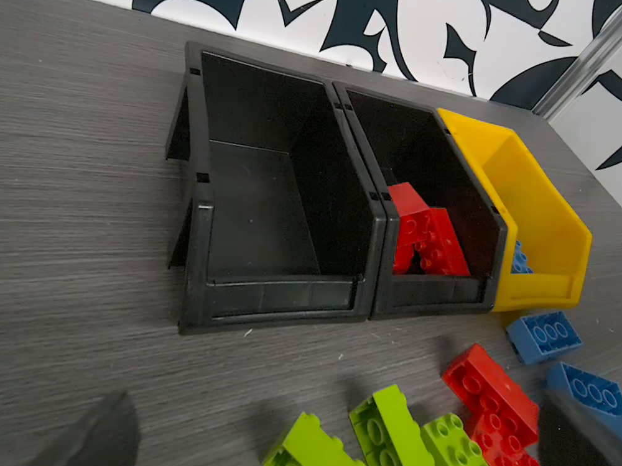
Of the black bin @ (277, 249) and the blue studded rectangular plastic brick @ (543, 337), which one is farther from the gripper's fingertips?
The blue studded rectangular plastic brick.

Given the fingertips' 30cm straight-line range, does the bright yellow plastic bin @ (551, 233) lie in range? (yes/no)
No.

